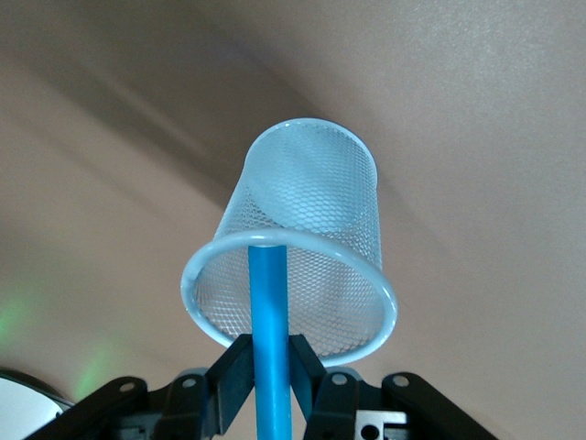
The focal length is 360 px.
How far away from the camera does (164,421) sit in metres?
0.090

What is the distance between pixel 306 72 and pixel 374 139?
50 millimetres

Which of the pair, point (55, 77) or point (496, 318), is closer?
point (55, 77)

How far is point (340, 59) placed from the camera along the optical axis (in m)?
0.167

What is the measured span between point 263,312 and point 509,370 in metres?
0.285

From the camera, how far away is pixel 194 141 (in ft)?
0.676

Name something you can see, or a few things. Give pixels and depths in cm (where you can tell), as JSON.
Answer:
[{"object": "bright blue marker", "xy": [268, 303], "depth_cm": 13.4}, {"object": "pale blue mesh cup", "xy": [306, 197]}]

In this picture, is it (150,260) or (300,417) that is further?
(150,260)

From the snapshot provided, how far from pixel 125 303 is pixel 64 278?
0.057 metres

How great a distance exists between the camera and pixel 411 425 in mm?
94

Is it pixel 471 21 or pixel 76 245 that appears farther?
pixel 76 245

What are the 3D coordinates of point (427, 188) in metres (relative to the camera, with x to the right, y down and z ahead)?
(0.077, -0.019, 0.205)

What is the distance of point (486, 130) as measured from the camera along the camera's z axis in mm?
179

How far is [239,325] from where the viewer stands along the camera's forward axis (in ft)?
0.562

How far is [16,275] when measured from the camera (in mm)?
321

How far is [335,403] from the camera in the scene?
0.321ft

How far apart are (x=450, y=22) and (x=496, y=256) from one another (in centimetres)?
14.9

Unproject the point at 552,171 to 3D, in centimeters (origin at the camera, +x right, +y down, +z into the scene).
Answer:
(13.8, -2.7, 18.8)
